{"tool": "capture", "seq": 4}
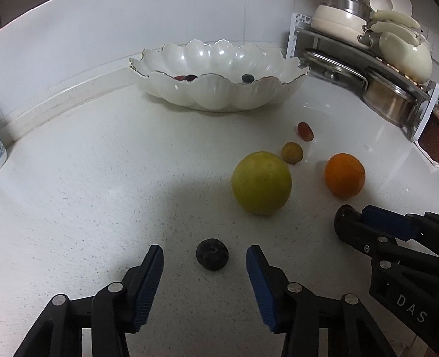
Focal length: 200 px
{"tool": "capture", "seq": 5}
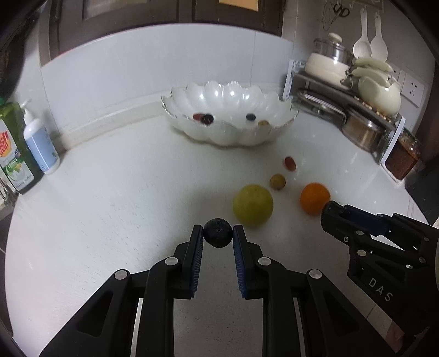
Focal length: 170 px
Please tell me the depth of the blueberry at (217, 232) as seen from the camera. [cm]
12.0 centimeters

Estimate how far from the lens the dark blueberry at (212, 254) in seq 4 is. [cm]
12.6 centimeters

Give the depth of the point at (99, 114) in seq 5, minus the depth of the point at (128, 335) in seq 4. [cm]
22.9 centimeters

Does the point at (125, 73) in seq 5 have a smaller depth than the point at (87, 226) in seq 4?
no

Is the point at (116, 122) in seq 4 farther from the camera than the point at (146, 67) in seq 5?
no

